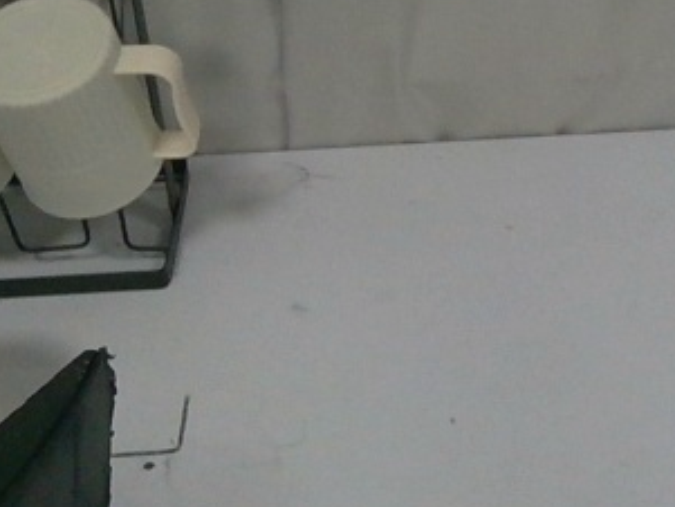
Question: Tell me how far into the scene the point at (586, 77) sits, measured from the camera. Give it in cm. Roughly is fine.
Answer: Approximately 60 centimeters

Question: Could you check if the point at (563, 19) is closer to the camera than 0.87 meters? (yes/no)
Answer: Yes

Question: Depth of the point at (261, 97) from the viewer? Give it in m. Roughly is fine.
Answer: Approximately 0.60 meters

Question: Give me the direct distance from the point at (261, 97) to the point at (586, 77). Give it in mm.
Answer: Approximately 225 millimeters

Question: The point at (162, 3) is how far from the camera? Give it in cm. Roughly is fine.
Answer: Approximately 55 centimeters

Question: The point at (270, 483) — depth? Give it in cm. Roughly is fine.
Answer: Approximately 42 centimeters

